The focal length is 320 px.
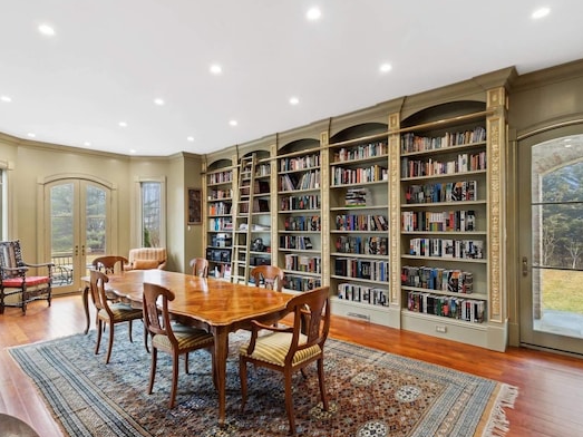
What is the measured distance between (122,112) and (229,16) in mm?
2632

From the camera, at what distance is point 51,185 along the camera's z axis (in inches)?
229

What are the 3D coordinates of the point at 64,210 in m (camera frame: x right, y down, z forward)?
(-4.46, -0.16, 5.96)

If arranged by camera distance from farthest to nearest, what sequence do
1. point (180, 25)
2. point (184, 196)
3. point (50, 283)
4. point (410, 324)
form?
point (184, 196) → point (50, 283) → point (410, 324) → point (180, 25)

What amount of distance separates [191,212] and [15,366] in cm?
424

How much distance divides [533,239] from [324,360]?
2.59 metres

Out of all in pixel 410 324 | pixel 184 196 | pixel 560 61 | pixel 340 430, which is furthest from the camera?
pixel 184 196

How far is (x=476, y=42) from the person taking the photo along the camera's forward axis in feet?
9.71

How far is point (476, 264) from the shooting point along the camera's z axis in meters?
3.99

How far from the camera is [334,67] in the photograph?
3.30 meters

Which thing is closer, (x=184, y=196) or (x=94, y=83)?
(x=94, y=83)

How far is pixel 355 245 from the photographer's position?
4794 millimetres

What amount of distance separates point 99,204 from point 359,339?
5774mm

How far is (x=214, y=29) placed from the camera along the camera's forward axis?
8.42ft

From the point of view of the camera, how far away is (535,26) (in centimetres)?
274

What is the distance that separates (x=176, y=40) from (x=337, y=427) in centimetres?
321

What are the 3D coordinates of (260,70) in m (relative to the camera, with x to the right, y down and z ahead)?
(-0.33, -1.51, 3.30)

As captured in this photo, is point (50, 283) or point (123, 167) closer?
point (50, 283)

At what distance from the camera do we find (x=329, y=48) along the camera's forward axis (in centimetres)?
293

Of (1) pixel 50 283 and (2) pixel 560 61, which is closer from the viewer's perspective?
(2) pixel 560 61

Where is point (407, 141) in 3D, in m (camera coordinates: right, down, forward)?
(1.47, -1.00, 4.29)

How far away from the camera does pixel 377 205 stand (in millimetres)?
4666

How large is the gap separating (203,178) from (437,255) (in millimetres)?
4942
